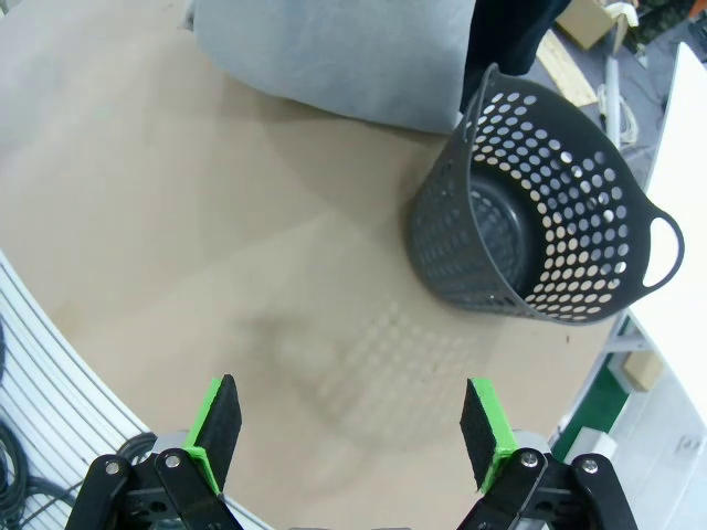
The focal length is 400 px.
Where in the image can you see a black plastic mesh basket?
(530, 215)

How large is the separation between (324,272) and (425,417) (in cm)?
21.7

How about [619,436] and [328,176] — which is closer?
[328,176]

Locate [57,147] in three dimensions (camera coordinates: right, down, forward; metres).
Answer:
(-0.396, -0.170, 0.412)

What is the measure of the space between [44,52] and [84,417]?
575 millimetres

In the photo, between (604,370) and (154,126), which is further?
(604,370)

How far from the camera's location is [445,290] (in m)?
0.445

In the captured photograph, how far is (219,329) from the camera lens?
42.8 centimetres

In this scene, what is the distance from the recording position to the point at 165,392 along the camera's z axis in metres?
0.403

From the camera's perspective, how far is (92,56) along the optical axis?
0.438 meters

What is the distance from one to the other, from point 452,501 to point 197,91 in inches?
25.18

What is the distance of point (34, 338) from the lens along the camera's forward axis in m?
0.492

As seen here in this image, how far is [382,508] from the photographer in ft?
1.429

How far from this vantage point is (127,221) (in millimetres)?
422

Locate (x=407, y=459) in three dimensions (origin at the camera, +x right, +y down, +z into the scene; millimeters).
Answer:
(66, 228, 452)

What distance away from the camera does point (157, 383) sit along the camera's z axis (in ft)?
1.321

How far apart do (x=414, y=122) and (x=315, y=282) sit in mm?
243

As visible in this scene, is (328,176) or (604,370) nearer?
(328,176)
